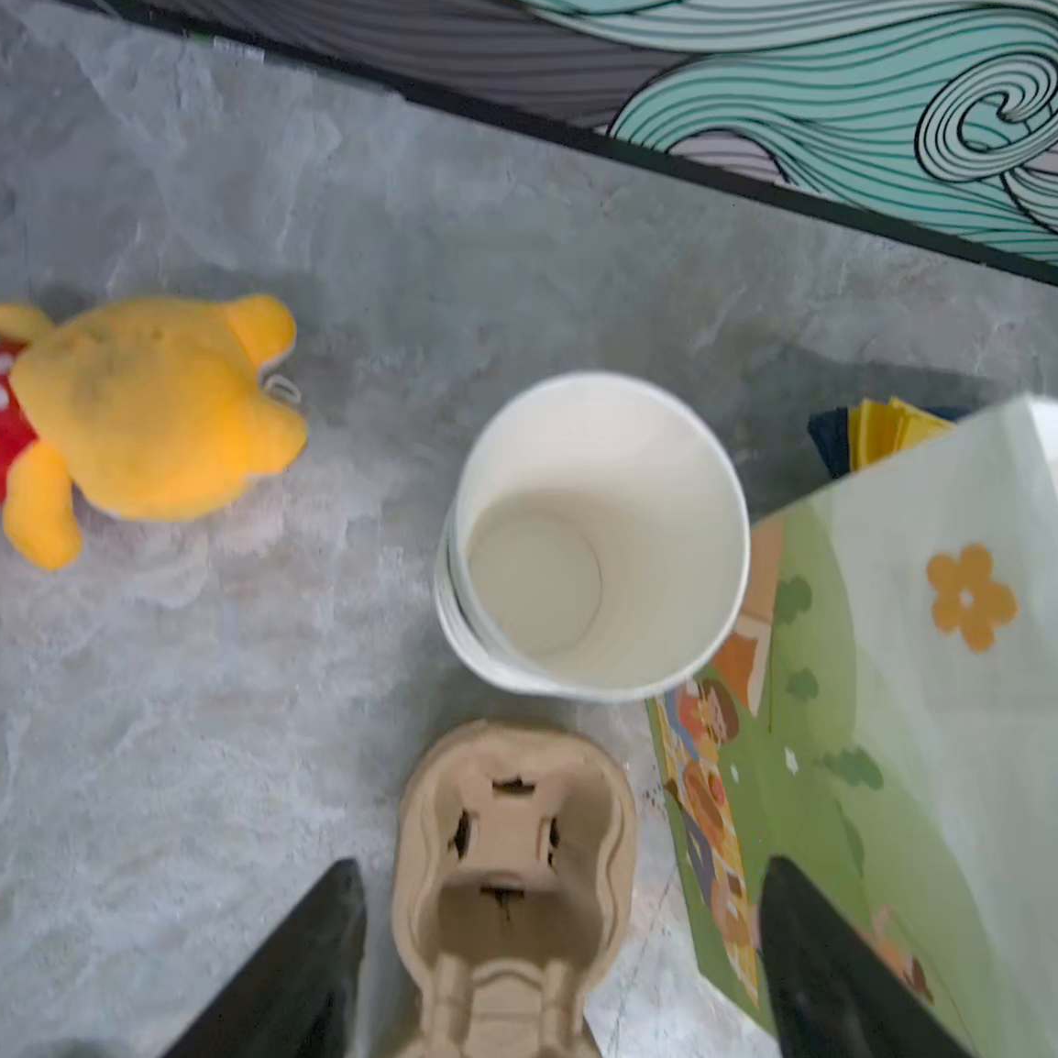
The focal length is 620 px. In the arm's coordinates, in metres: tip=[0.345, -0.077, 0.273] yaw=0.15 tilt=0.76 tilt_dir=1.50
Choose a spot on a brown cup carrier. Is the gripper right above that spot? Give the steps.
Brown cup carrier: at (517, 819)
Spot straight below the gripper: (465, 775)
Error right in the picture ≈ 0.029 m
Error up in the picture ≈ -0.022 m
Picture right, in the arm's axes = (cos(yaw), sin(yaw)) = (cos(0.15), sin(0.15)) = (0.989, 0.149)
Picture up, in the arm's axes = (-sin(yaw), cos(yaw)) = (-0.149, 0.989)
Move = error right × picture right + error up × picture up = 0.029 × (0.989, 0.149) + (-0.022) × (-0.149, 0.989) = (0.032, -0.017) m
Target = tip + move = (0.345, -0.077) + (0.032, -0.017) = (0.377, -0.094) m
Distance to move = √(0.032² + (-0.017)²) = 0.036 m
Lined up (within 0.02 m)? 0.036 ≥ 0.02, so no
